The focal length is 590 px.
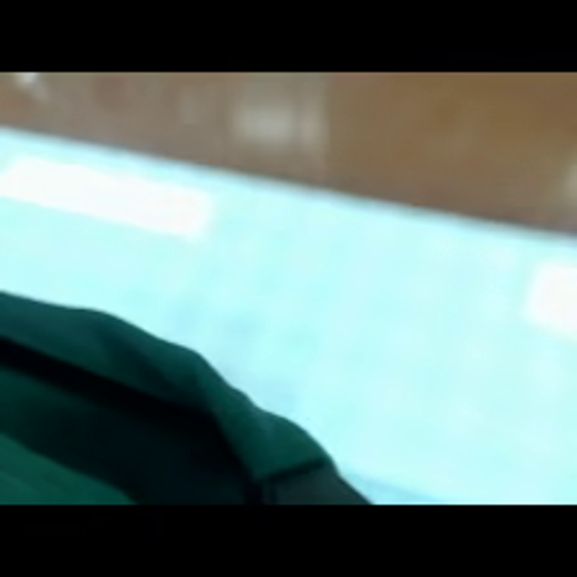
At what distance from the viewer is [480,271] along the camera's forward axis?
72.9 cm

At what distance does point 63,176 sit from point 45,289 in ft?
0.693

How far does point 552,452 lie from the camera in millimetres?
612

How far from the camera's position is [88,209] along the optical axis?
2.845 feet

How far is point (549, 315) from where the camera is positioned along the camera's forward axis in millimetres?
689

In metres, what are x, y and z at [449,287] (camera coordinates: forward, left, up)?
(0.725, -0.244, 0.041)

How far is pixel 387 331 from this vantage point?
2.317ft

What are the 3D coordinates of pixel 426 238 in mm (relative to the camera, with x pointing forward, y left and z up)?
(765, -228, 107)

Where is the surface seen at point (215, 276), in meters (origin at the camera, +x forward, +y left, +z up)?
(0.778, 0.047, 0.058)

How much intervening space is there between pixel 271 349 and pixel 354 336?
3.95 inches

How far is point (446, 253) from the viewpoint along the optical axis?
0.748m

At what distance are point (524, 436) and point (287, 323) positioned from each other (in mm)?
291

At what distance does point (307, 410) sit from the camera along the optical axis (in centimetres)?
67.0

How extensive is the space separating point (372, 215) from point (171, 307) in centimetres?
29.6

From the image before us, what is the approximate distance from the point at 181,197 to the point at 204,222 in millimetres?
63

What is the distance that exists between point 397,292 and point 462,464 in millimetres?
222

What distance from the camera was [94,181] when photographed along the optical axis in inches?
35.32

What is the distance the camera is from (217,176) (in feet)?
2.847
